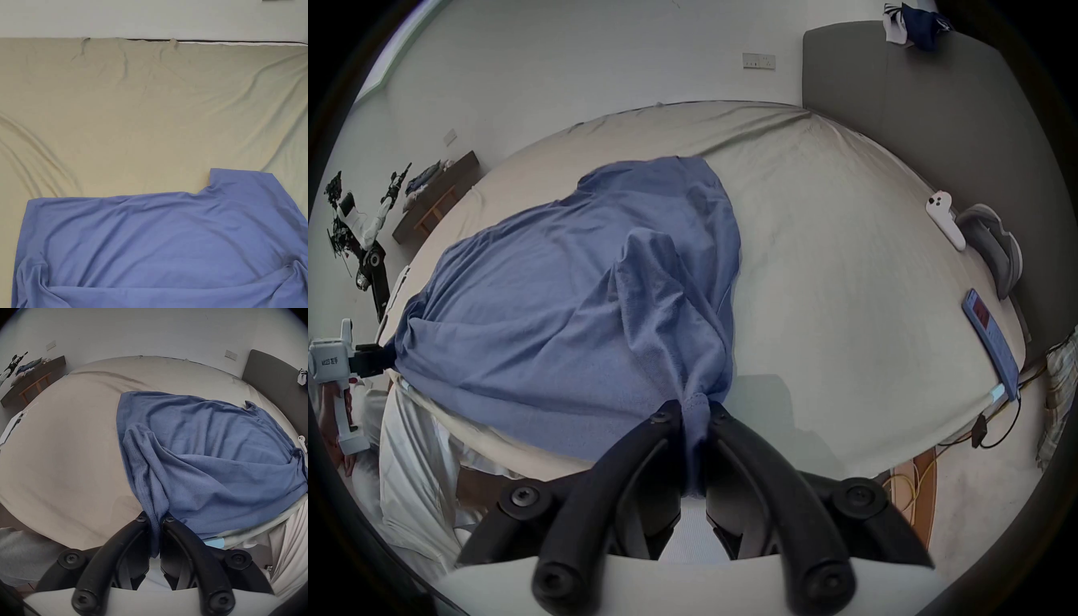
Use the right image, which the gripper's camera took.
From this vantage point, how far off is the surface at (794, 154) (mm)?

351

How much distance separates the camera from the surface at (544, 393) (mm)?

144

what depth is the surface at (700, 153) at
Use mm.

372

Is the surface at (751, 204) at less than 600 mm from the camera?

yes

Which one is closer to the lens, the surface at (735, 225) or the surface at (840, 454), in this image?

surface at (840, 454)

